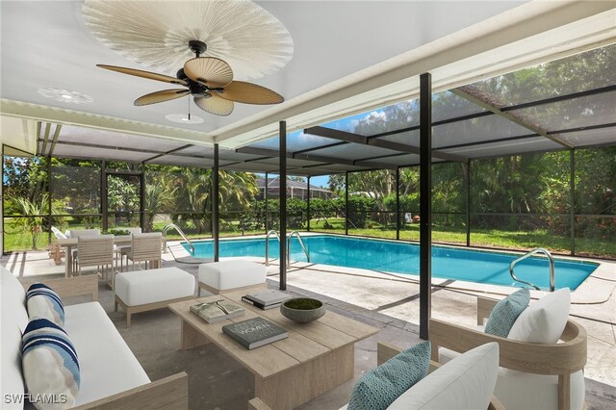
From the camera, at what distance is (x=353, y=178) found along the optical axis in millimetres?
16672

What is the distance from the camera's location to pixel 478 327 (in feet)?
7.20

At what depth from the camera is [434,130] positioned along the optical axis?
5.93 metres

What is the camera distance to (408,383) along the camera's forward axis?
3.15ft

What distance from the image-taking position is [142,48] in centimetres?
225

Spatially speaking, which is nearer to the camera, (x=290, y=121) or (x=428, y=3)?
(x=428, y=3)

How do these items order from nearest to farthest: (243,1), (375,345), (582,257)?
(243,1)
(375,345)
(582,257)

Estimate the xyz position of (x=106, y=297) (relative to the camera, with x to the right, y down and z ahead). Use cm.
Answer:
(-275, 127, 412)

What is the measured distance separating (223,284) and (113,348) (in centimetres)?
195

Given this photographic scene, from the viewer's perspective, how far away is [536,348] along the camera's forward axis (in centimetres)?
145

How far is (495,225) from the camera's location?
33.6 feet

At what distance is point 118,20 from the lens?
189cm

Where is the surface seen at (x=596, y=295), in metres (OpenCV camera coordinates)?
(4.03, 1.27, 4.23)

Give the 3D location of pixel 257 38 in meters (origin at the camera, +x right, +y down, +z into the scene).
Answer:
(-0.36, -1.18, 2.13)

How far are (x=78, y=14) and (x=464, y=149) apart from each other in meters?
8.11

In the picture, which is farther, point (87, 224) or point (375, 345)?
point (87, 224)

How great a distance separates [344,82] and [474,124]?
3.14m

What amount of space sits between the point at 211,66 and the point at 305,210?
12.8 metres

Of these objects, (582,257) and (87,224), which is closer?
(582,257)

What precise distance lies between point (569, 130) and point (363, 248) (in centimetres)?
645

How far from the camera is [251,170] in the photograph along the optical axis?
12.5m

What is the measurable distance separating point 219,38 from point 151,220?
985 centimetres

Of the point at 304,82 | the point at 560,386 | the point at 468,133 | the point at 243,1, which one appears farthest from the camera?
the point at 468,133
